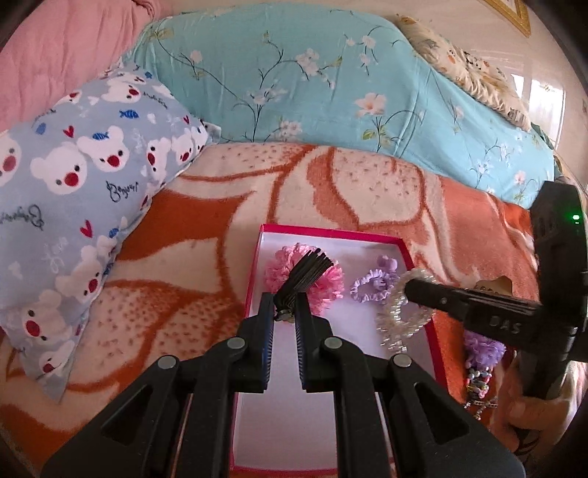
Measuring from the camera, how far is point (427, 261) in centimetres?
32.4

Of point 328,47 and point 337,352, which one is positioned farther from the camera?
point 328,47

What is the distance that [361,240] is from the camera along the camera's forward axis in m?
0.317

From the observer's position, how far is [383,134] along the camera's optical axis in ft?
1.331

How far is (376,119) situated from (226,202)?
33.8 cm

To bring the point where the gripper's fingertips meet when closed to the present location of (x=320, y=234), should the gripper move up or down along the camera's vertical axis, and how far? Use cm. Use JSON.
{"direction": "up", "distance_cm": 4.3}

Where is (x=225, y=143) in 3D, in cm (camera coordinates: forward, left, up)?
(44.0, 12.2, 20.4)

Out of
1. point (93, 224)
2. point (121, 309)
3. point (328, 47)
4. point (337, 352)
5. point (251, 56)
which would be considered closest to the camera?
point (337, 352)

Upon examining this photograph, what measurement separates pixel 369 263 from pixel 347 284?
5.2cm

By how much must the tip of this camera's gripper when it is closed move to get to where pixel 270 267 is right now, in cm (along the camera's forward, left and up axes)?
(11.9, 1.3, 0.5)

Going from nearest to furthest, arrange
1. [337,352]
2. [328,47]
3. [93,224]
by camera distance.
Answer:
[337,352]
[93,224]
[328,47]

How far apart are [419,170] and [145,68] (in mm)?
642

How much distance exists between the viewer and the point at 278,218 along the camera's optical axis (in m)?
0.346

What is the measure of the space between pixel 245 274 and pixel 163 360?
8.33 inches

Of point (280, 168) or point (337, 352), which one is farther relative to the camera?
point (280, 168)

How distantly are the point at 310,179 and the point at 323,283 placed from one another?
22.6 centimetres

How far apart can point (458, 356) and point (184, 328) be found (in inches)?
13.83

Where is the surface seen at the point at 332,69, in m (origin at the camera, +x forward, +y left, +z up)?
(0.329, -0.093, 0.321)

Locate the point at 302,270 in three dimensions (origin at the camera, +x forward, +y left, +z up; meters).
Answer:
(0.139, -0.012, -0.019)

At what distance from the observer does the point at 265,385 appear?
6.6cm

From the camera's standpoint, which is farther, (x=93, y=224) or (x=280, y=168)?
(x=280, y=168)

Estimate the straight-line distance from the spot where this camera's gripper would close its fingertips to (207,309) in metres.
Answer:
0.144

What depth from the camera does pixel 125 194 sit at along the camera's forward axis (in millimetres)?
239

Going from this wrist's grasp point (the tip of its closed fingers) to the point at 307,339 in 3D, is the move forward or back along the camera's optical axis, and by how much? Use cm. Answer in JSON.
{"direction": "back", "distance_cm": 4.8}

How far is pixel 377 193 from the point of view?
0.401 m

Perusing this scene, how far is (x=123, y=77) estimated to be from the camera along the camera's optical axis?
242 mm

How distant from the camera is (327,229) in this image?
0.307 m
